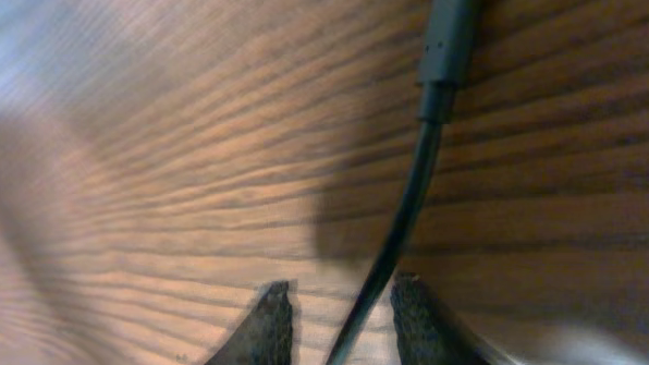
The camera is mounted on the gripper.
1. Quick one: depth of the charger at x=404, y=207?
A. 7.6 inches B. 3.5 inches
B
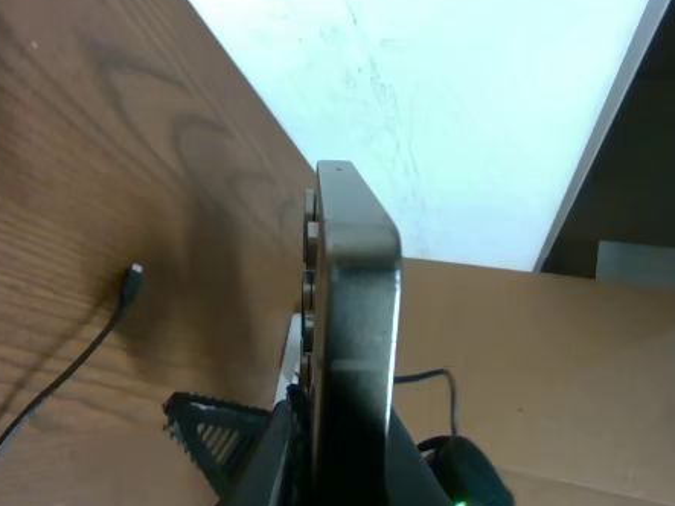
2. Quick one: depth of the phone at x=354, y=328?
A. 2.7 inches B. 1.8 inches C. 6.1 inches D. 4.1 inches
A
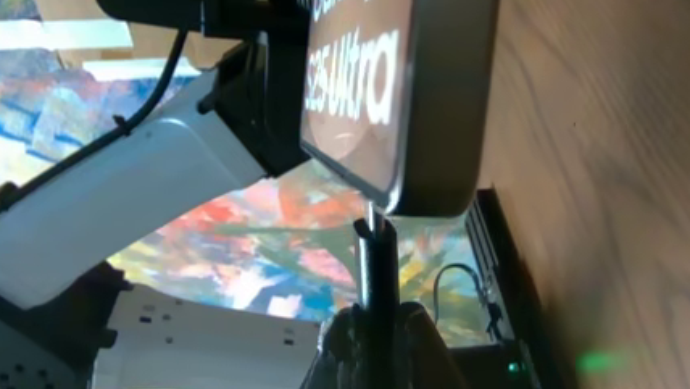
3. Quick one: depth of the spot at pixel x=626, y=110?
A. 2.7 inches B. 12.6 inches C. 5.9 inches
B
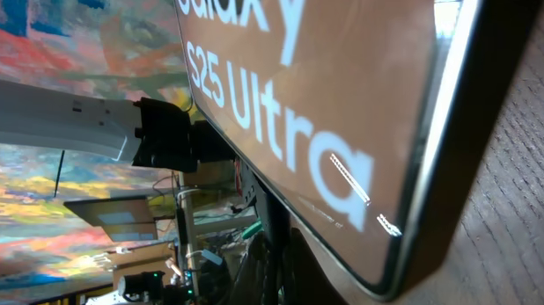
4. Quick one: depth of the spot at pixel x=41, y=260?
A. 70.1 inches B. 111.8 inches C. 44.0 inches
B
